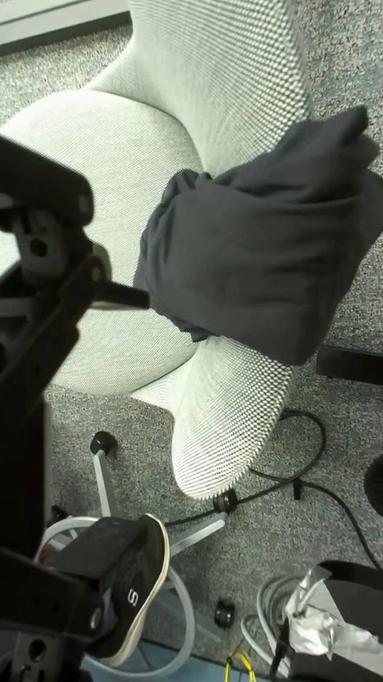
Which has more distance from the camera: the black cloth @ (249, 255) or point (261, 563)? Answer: It would be point (261, 563).
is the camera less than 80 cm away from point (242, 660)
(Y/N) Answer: N.
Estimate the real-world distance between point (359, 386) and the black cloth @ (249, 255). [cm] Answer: ~99 cm
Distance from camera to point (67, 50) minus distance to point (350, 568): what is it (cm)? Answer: About 89 cm.
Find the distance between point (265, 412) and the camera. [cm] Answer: Close to 21 cm.
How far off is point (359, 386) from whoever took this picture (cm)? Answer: Its depth is about 106 cm.
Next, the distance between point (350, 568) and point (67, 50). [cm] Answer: 138 cm
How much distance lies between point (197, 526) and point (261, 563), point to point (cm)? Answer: Approximately 24 cm.
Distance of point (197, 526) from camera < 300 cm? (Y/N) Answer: Y.
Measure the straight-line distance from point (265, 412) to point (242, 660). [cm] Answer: Roughly 158 cm.
